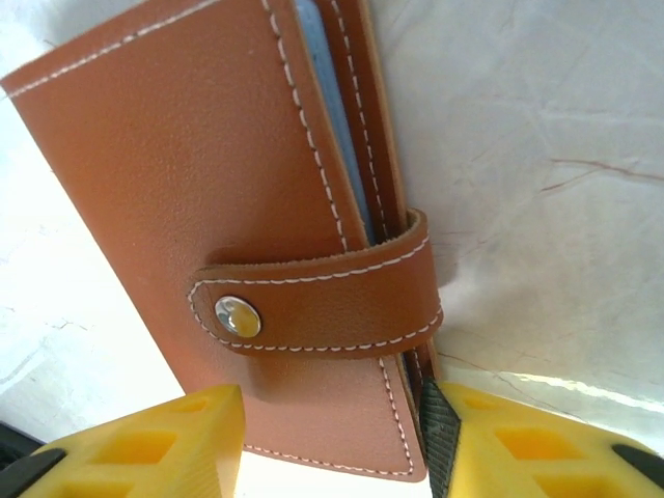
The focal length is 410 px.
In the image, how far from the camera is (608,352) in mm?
77

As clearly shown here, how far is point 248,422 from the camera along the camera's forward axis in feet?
0.364

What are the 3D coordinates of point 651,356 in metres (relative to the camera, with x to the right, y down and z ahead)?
(0.060, 0.020, 0.074)

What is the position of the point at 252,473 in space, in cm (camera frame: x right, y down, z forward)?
(-3.2, 9.7, 17.6)

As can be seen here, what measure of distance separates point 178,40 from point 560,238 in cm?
6.9

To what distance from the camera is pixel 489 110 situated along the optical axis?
0.064m

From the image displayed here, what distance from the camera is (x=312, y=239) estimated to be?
69 mm

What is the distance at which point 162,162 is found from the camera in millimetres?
74

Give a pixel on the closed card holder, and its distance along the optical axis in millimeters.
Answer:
(187, 156), 70 millimeters

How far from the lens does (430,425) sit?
3.29 inches

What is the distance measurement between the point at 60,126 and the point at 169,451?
64mm

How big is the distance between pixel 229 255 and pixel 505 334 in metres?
0.059

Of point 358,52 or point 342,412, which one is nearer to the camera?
point 358,52

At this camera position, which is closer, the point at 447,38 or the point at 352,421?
the point at 447,38

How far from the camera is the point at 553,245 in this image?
0.232 feet

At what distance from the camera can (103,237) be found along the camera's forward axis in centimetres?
9.3

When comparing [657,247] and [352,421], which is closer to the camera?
[657,247]
